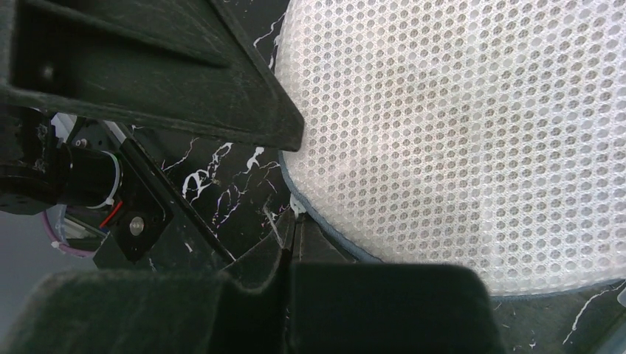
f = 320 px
The spot at (503, 143) is at a depth of 11 centimetres.
The scene depth at the spot at (269, 108) is 11 centimetres.
Of the spot at (604, 324) and the spot at (21, 51), the one in front from the camera's view is the spot at (21, 51).
The camera sees the spot at (80, 209) at a depth of 38 centimetres.
The direct distance between the spot at (80, 209) and the spot at (269, 108) works out to 39 centimetres.
The estimated depth of the spot at (204, 18) from the camera is 10 centimetres.
The real-world distance between the spot at (503, 143) and the spot at (21, 51) is approximately 14 centimetres.
